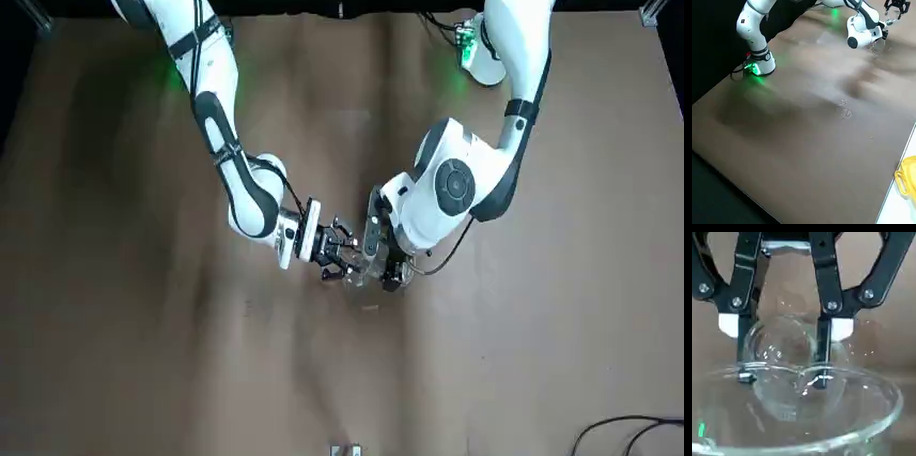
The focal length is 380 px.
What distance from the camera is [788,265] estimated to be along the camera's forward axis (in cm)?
37.4

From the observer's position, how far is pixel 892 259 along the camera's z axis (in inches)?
7.08

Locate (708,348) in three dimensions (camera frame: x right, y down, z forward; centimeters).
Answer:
(-9.1, 0.5, 36.1)

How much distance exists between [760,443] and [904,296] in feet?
0.73

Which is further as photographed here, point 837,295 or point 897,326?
point 897,326

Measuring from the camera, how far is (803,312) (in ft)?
1.21

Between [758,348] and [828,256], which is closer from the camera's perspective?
[828,256]

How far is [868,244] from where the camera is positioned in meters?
0.38

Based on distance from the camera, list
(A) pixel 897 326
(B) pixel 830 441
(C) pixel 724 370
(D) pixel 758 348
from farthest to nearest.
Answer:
(A) pixel 897 326 > (C) pixel 724 370 > (D) pixel 758 348 > (B) pixel 830 441

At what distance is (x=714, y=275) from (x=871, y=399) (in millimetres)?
142

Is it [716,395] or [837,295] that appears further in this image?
[716,395]

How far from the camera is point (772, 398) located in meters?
0.21

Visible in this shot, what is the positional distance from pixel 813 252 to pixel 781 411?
0.09m

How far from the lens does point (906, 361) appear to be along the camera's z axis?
1.176 feet

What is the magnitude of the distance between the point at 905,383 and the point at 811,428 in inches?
6.48

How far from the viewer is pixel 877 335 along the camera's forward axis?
1.190ft

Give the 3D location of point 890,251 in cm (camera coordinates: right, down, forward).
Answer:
(4.0, -4.2, 18.0)

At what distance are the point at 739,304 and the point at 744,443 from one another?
8.1 centimetres

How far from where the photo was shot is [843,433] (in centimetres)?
22.6

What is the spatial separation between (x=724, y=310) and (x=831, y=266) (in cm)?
5.6

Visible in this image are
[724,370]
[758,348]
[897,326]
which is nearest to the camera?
[758,348]

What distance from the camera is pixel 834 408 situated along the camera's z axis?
0.23 metres

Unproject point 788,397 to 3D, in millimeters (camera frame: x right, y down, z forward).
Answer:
(-9, 30, 211)
